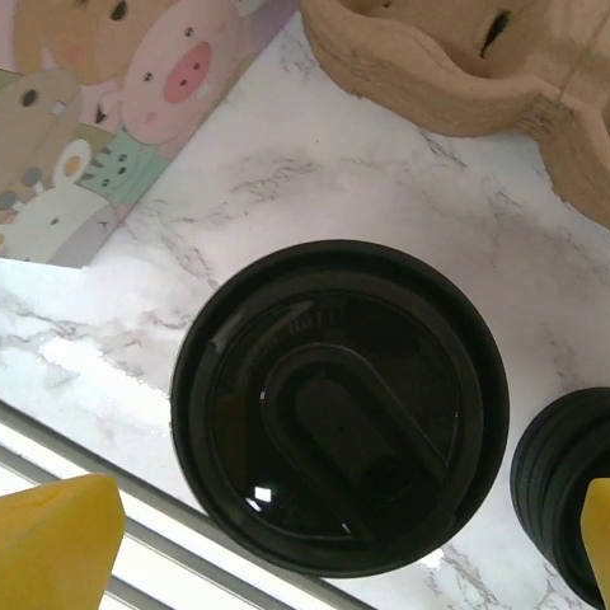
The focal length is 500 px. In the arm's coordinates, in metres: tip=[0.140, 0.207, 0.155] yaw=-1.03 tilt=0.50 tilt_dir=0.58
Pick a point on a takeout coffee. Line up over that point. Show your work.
Takeout coffee: at (339, 408)
Spot straight below the gripper: (355, 465)
Gap right in the picture ≈ -0.004 m
Gap up in the picture ≈ 0.013 m
Picture right, in the arm's axes = (cos(yaw), sin(yaw)) = (cos(-1.03), sin(-1.03)) = (0.515, -0.857)
Picture up, in the arm's axes = (-sin(yaw), cos(yaw)) = (0.857, 0.515)
Move = gap right × picture right + gap up × picture up = -0.004 × (0.515, -0.857) + 0.013 × (0.857, 0.515) = (0.009, 0.010) m
Target = tip + move = (0.140, 0.207) + (0.009, 0.010) = (0.149, 0.217) m
Length of the move = √(0.009² + 0.010²) = 0.013 m
Lined up before the move (within 0.02 m)? 0.013 < 0.02, so yes
